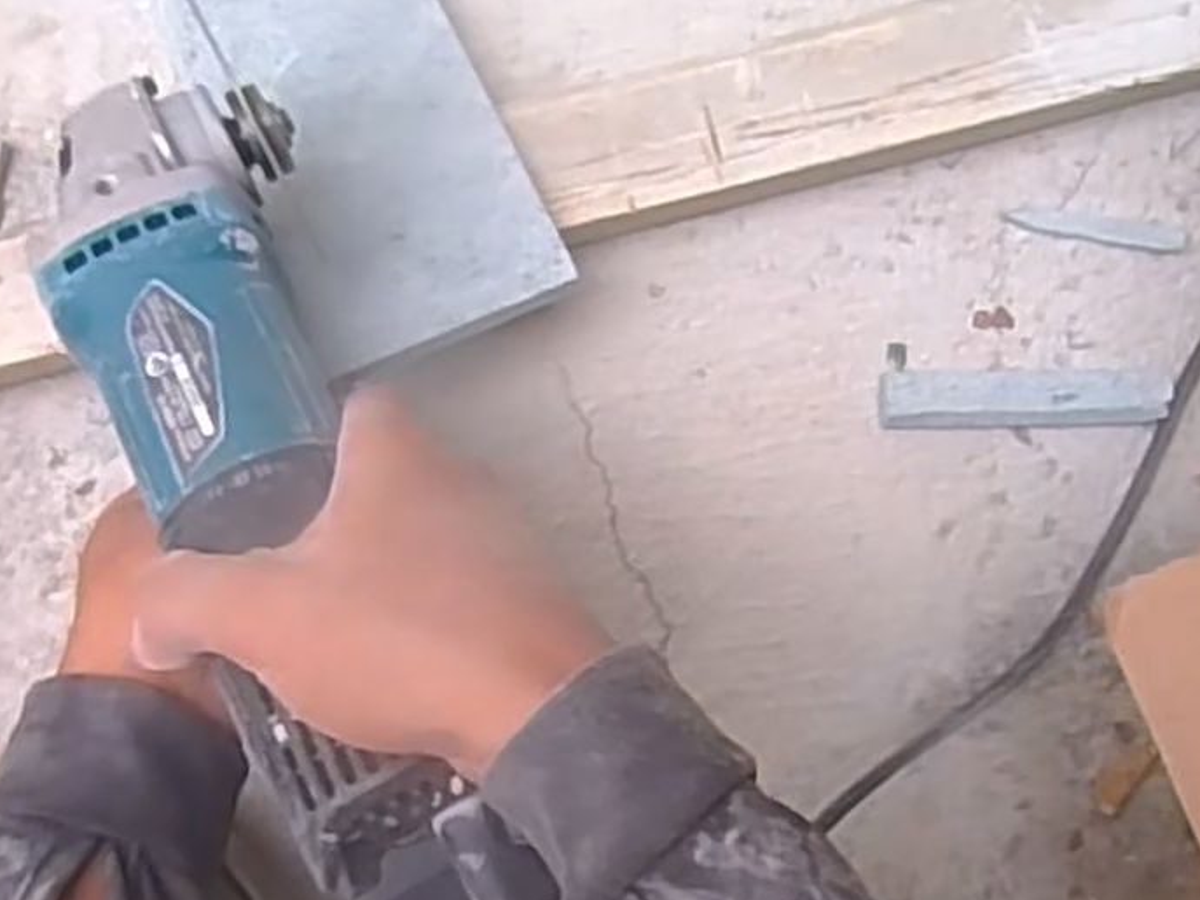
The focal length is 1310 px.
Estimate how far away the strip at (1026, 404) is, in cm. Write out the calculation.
Edge pixels: (877, 398), (1170, 398)
Physical size ≈ 11.7 cm
Size in pixels = 1170 − 877 = 293 px
Depth = focal length × physical size ÷ size in pixels = 1310 × 11.7 ÷ 293 = 52.3 cm
